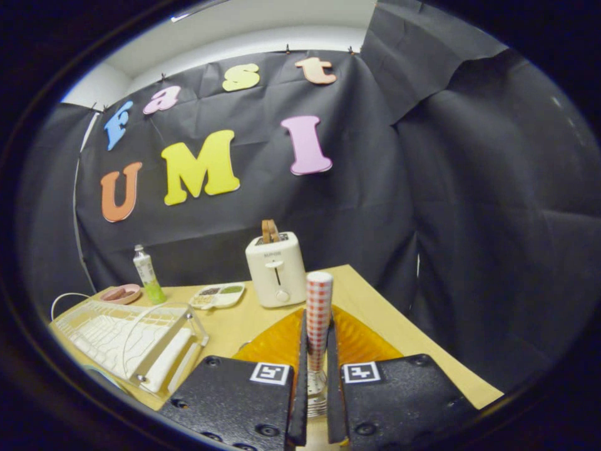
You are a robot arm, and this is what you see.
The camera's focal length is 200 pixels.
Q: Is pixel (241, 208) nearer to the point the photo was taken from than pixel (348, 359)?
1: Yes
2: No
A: 2
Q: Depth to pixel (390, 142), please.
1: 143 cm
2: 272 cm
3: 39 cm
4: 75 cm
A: 4
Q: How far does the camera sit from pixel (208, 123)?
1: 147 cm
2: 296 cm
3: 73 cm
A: 3
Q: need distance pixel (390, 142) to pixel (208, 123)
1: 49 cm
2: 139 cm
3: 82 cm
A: 3
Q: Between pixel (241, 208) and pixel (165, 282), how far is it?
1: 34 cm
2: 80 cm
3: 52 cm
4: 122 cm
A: 3
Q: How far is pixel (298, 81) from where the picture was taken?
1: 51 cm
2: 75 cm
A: 2
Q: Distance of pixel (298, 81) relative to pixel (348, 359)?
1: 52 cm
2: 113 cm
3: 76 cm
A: 2
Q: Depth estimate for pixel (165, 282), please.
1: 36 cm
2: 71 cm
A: 2
